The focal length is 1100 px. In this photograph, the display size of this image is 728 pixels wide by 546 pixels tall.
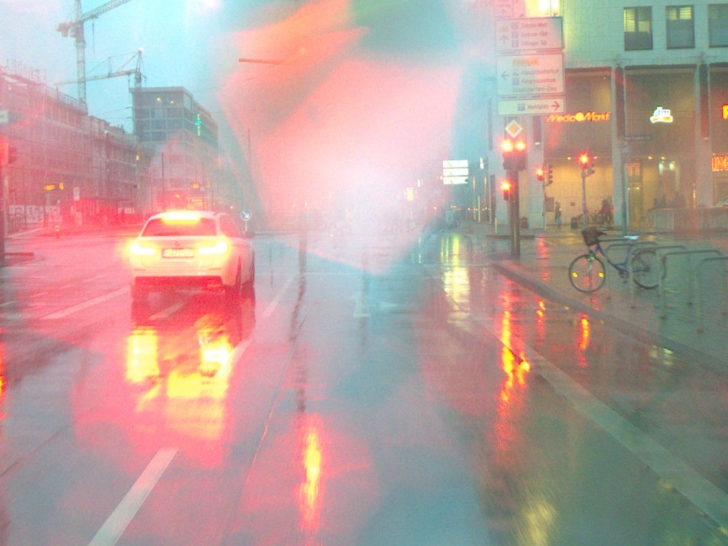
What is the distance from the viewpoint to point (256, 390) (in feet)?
59.8

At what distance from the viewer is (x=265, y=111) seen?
61.6m

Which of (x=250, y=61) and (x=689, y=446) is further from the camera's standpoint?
(x=250, y=61)

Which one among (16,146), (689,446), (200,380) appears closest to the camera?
(689,446)

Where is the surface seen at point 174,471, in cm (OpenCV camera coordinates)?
(-115, 115, 682)

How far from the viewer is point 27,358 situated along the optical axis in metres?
33.0

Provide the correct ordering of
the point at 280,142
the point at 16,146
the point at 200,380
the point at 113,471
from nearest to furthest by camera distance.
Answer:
1. the point at 113,471
2. the point at 200,380
3. the point at 16,146
4. the point at 280,142

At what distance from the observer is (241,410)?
18244 mm

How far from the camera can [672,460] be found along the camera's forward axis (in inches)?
269

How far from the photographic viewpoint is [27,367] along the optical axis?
1296 inches

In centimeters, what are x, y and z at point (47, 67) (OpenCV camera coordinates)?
(-933, -578, 3250)

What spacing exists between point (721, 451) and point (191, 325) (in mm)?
12204

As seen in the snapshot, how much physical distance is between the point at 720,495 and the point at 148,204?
13.5 meters

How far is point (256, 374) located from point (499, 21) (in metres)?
17.6

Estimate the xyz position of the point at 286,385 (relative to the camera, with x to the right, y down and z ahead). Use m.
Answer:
(-1.28, 1.77, 18.36)

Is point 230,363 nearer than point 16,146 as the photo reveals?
Yes

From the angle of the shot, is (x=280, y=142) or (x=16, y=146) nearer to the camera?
(x=16, y=146)

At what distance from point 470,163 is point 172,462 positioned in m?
72.7

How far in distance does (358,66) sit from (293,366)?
53.0ft

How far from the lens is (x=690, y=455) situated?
23.8 feet

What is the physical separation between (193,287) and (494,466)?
17.3m

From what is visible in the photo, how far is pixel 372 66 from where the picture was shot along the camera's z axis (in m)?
32.8

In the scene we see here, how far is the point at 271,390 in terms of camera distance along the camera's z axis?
1827cm
